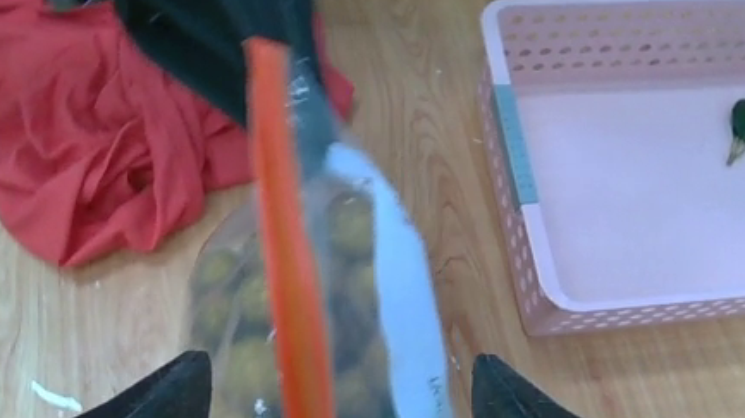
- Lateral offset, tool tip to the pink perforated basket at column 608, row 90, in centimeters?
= right 18.8
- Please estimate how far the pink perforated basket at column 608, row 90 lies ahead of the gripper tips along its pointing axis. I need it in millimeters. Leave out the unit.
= 357
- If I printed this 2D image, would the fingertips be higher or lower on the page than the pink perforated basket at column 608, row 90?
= lower
